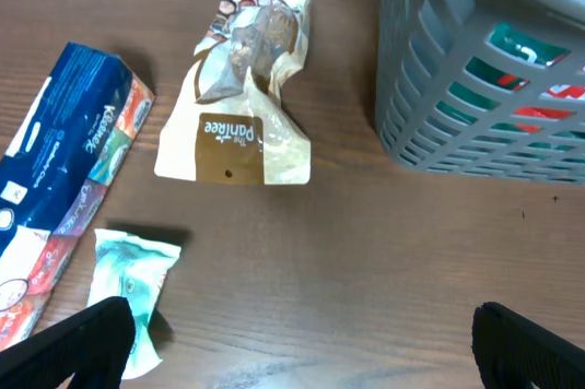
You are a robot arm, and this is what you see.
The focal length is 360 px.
- Tell me the distance from the viewpoint to the blue packet at x=45, y=183. Answer in a sentence.
- The blue packet at x=45, y=183 appears at a camera distance of 28.1cm.
- lateral delta fingertips to the small teal packet at x=130, y=273
Answer in a sentence.
- Laterally, the small teal packet at x=130, y=273 lies away from the gripper tips by 14.2cm left.
- how far from the beige snack packet at x=237, y=126 are the gripper tips right now
Answer in a sentence.
- The separation between the fingertips and the beige snack packet at x=237, y=126 measures 25.7cm.
